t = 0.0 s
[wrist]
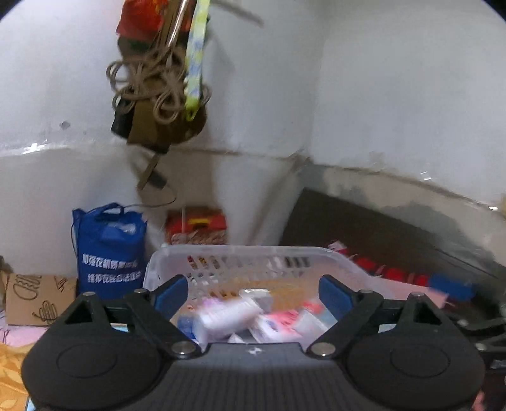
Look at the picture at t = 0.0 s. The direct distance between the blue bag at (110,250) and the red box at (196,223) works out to 38 cm.
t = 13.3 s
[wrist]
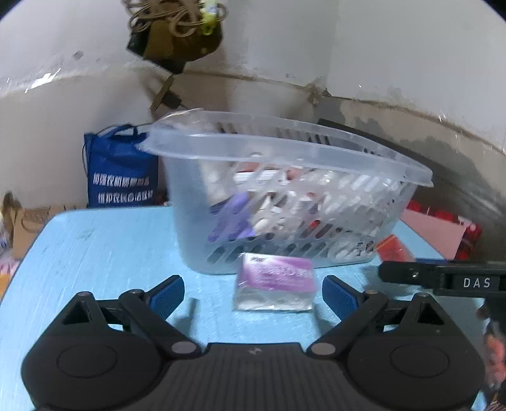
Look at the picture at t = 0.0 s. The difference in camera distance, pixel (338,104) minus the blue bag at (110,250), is 46 cm.
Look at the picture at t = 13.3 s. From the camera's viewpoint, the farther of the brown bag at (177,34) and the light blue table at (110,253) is the brown bag.
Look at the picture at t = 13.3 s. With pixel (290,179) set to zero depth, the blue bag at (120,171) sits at 46 cm.
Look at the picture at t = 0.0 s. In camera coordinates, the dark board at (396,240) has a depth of 88 cm.
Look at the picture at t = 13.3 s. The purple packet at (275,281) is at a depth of 18 cm.
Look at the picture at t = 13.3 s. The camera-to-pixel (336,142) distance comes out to 34 cm.
